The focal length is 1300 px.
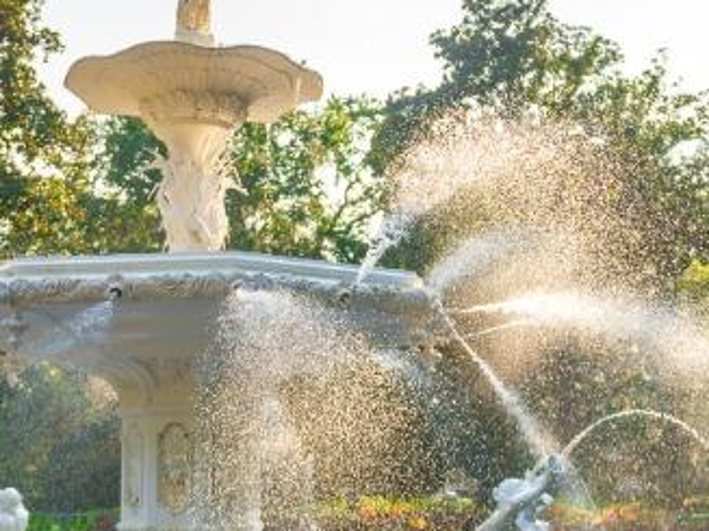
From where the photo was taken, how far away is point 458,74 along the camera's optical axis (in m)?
31.2

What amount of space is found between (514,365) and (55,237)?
11.7m

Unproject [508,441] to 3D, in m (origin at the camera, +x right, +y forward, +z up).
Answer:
(3.28, 27.86, -3.75)

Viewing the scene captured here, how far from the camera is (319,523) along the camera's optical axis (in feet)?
65.0

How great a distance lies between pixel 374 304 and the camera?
993 cm

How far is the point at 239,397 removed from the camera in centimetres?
1078

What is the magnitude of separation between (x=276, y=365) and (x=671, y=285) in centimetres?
1880

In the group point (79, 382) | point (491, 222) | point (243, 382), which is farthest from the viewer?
point (79, 382)

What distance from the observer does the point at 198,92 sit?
11519mm

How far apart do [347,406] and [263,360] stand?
70.5 feet

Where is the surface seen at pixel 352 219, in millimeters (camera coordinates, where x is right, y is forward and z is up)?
(-75, 35140, 1211)

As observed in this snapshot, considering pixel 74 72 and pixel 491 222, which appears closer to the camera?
pixel 74 72

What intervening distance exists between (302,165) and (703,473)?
13.2 metres

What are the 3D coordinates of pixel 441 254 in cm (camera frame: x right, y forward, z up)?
(181, 2762, 22)

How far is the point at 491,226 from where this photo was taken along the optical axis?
27.7 meters

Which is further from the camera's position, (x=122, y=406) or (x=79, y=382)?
(x=79, y=382)

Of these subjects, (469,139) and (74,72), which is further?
(469,139)

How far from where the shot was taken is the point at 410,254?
28.2m

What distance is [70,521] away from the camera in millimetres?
30822

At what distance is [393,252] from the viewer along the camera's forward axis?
1129 inches

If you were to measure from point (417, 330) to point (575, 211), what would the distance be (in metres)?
17.1

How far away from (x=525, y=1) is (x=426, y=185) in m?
5.05

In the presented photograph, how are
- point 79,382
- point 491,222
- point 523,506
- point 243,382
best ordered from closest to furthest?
point 523,506 → point 243,382 → point 491,222 → point 79,382
